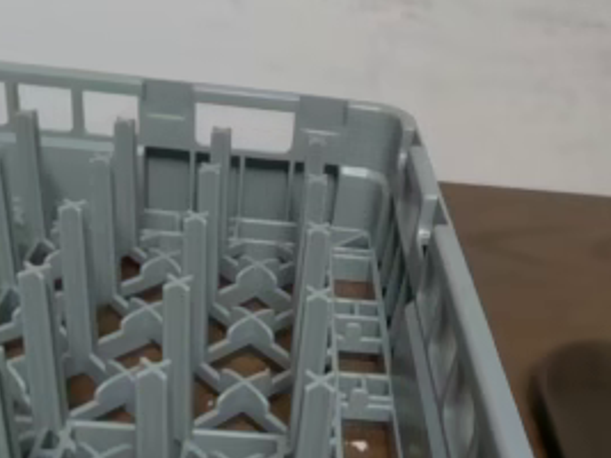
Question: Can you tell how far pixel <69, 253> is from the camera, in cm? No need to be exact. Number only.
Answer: 34

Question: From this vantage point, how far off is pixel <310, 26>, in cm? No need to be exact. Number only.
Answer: 57

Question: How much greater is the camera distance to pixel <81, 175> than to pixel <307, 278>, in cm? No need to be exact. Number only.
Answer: 15

